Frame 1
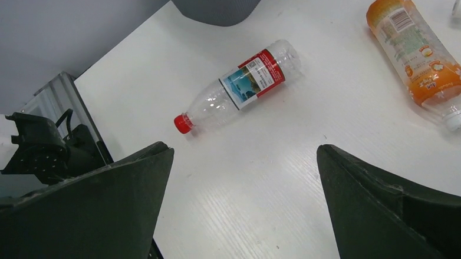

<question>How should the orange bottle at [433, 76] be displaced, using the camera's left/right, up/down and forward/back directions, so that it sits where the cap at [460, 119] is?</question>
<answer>0.9 inches to the right, then 2.1 inches down, then 0.5 inches back</answer>
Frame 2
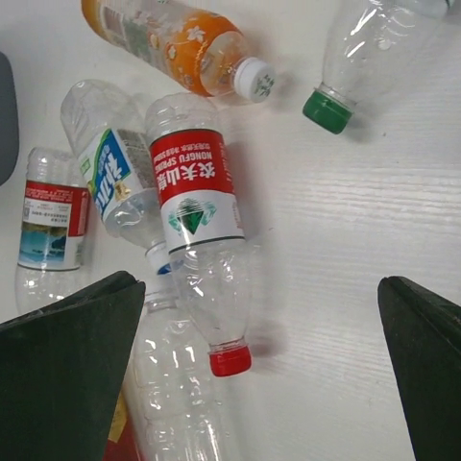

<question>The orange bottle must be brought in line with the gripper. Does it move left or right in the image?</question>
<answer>right</answer>
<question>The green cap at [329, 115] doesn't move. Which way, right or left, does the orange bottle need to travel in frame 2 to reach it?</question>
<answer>right</answer>
